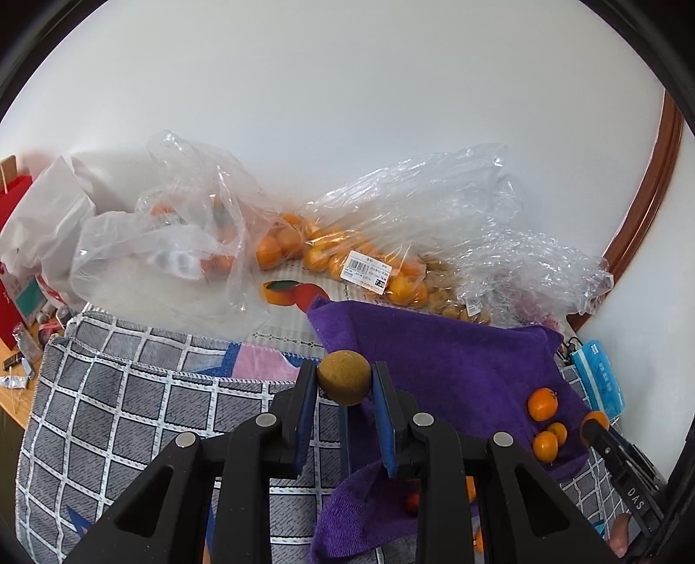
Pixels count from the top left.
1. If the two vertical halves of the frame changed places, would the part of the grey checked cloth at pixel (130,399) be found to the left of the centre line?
no
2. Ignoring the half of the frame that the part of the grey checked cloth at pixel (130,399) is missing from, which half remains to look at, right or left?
left
